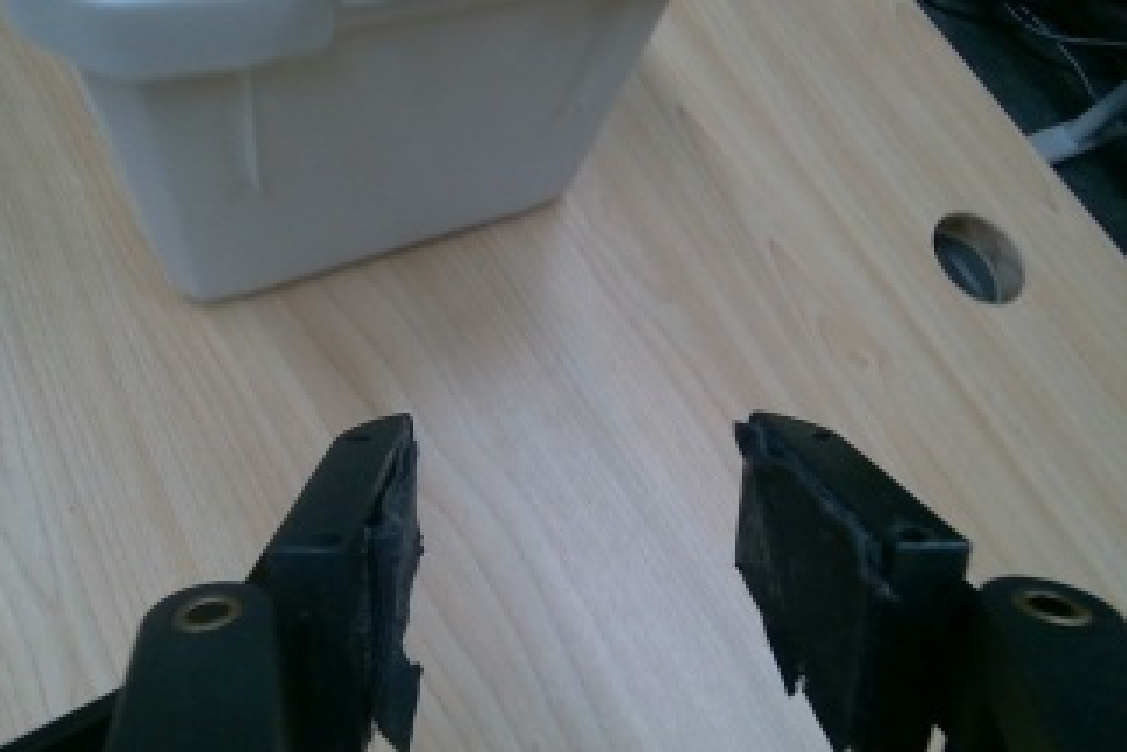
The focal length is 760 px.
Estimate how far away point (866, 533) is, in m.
0.072
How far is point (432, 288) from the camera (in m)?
0.278
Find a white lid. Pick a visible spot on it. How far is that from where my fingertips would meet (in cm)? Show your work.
Where the fingertips would meet: at (573, 463), depth ≈ 11.2 cm
White lid: at (131, 40), depth ≈ 14.7 cm
Ahead = object depth - fingertip depth = 14.7 - 11.2 = 3.5 cm
Right of the fingertips ≈ -8.3 cm
Down from the fingertips ≈ -8.0 cm
Straight-line distance = √(ahead² + right² + down²) = √(3.5² + (-8.3)² + (-8.0)²) = 12.0 cm
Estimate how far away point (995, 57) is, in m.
1.398
